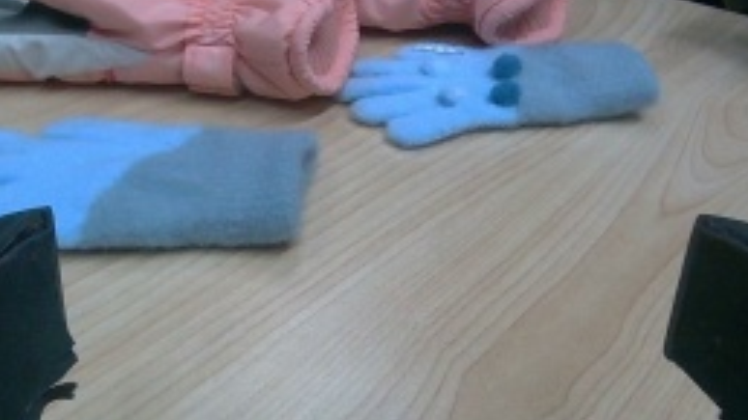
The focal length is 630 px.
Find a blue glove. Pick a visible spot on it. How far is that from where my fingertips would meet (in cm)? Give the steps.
Where the fingertips would meet: pixel (360, 256), depth ~ 11.4 cm
Blue glove: pixel (436, 91), depth ~ 26.7 cm
Forward = object depth - fingertip depth = 26.7 - 11.4 = 15.3 cm
Right of the fingertips ~ 4.5 cm
Down from the fingertips ~ -6.0 cm
Distance = sqrt(forward**2 + right**2 + down**2) = sqrt(15.3**2 + 4.5**2 + (-6.0)**2) = 17.0 cm
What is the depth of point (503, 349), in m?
0.166
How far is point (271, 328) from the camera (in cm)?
17.0
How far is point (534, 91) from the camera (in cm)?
26.0
